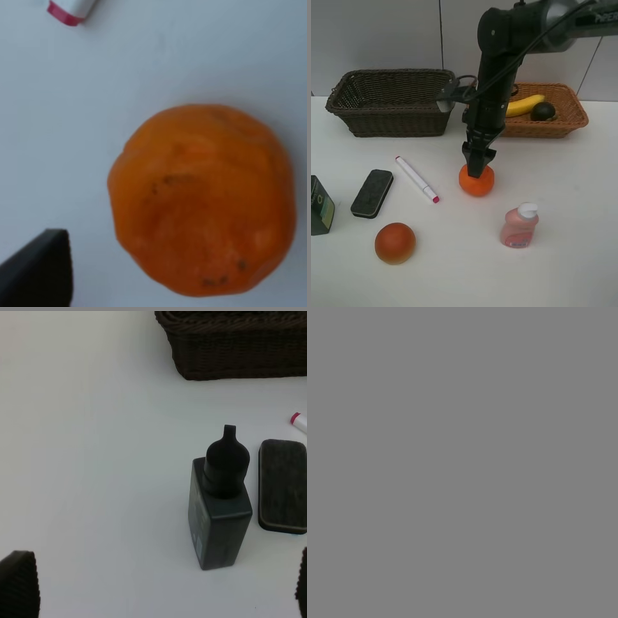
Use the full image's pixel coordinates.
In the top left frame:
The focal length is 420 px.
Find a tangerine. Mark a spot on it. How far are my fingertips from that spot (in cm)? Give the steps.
Where the fingertips would meet: pixel (212, 250), depth: about 12.0 cm
Tangerine: pixel (203, 198), depth: about 14.3 cm
Ahead = object depth - fingertip depth = 14.3 - 12.0 = 2.3 cm
Right of the fingertips: about -0.2 cm
Down from the fingertips: about -1.1 cm
Straight-line distance = sqrt(ahead^2 + right^2 + down^2) = sqrt(2.3^2 + (-0.2)^2 + (-1.1)^2) = 2.6 cm
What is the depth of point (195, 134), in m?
0.15
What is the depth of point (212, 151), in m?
0.14
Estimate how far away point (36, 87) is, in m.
0.20
